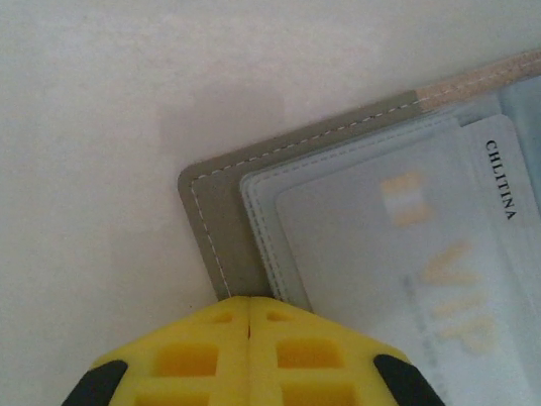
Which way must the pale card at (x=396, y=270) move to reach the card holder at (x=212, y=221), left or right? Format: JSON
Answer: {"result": "left"}
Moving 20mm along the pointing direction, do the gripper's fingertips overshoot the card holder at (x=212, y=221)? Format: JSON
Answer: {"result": true}
